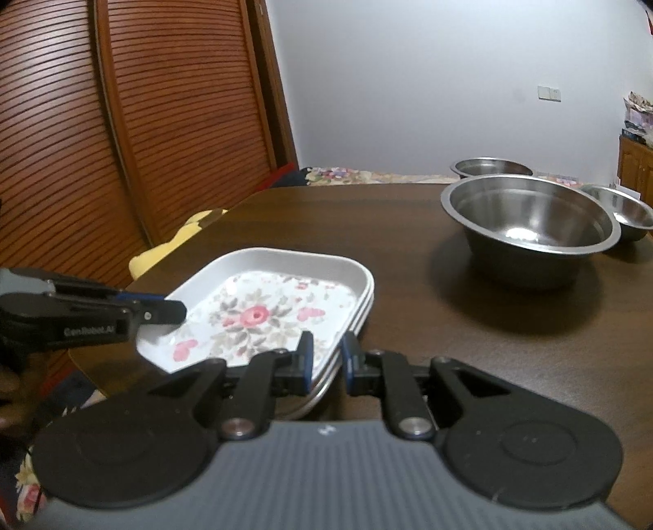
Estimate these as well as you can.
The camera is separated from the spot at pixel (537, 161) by 160 cm.
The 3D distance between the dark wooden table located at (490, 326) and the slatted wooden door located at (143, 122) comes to 97 cm.
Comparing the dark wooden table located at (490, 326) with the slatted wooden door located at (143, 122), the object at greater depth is the slatted wooden door.
